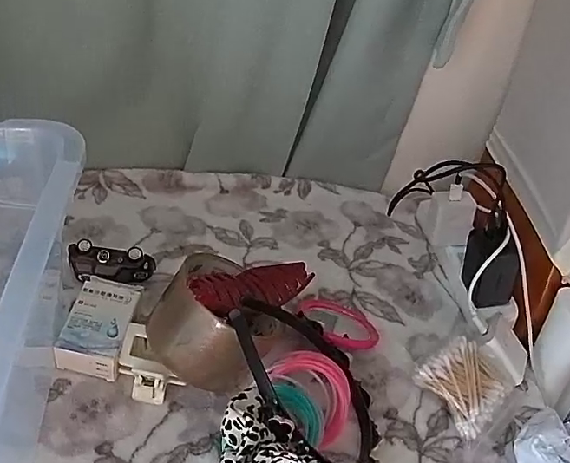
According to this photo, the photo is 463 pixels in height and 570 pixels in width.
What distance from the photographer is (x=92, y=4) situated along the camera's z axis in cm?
41.4

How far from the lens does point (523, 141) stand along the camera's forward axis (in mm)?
512

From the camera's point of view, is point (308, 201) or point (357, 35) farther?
point (308, 201)

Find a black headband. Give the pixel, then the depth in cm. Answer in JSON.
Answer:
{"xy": [363, 414], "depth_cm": 37.4}

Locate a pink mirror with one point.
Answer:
(341,327)

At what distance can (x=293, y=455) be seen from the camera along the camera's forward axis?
0.258 m

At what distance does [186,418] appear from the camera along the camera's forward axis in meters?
0.344

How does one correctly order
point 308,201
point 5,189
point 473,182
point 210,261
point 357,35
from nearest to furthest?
point 5,189 → point 210,261 → point 357,35 → point 473,182 → point 308,201

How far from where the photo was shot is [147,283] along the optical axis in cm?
43.9

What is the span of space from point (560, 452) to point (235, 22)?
0.426m

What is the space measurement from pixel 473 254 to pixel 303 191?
0.210m

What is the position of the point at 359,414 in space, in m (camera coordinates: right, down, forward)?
(0.059, 0.131, 0.375)

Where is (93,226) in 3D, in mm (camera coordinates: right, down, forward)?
(-180, -8, 483)

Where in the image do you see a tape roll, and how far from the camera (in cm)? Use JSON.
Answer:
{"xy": [203, 331], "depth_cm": 32.8}

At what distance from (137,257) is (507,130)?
0.406 meters

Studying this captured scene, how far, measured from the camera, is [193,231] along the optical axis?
0.506 meters

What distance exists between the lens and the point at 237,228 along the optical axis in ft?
1.720

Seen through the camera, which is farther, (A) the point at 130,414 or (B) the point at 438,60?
(B) the point at 438,60

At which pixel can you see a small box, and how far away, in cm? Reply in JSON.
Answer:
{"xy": [98, 322], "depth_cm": 36.2}

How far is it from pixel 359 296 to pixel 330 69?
21.9 cm

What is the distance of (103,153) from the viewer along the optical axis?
52.8 cm
